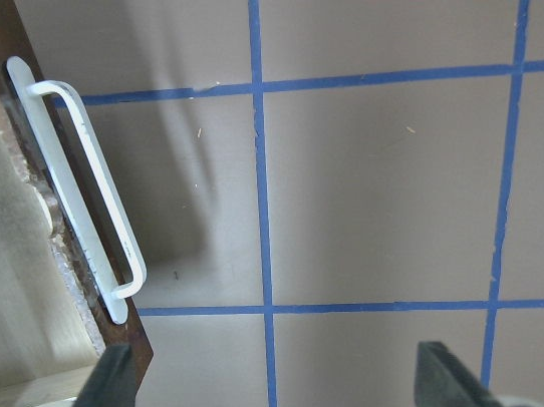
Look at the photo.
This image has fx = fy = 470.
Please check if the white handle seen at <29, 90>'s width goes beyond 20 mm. Yep
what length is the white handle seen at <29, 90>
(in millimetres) Tip to tip, the white handle seen at <29, 90> measures about 162 mm.
